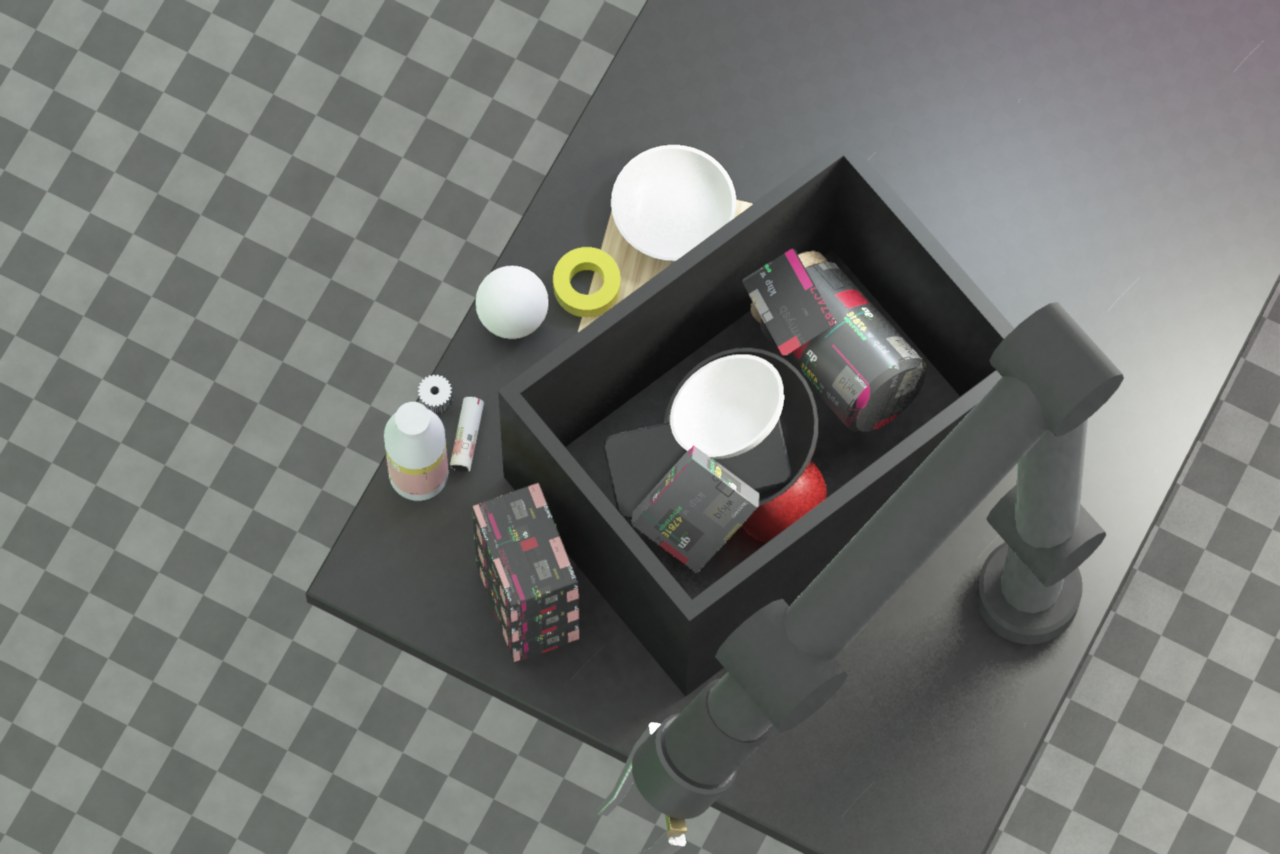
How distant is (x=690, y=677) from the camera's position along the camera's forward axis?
416.3 centimetres

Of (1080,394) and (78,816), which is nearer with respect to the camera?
(1080,394)

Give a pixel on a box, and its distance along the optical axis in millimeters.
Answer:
(695,509), 4080 millimeters

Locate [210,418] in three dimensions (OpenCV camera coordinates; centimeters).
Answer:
(-46.5, -0.9, 520.4)

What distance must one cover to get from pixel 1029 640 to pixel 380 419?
46.75 inches

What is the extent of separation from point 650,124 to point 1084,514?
24.23 inches

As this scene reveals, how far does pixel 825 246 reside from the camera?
14.197 ft

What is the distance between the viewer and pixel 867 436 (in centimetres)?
428.9

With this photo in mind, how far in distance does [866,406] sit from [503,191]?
1.238 meters

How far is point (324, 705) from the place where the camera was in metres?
5.095

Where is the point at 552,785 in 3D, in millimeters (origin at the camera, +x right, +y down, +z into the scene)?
(-92, 378, 5066)

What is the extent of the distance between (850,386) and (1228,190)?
470 millimetres

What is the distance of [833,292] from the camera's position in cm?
416.1

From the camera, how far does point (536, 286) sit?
168.54 inches

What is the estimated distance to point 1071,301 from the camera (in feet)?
14.233

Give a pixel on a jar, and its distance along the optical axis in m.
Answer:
(855, 354), 4.129 m

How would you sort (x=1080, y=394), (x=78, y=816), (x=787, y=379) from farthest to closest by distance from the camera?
(x=78, y=816)
(x=787, y=379)
(x=1080, y=394)

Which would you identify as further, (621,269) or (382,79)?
(382,79)

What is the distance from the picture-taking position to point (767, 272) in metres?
4.178
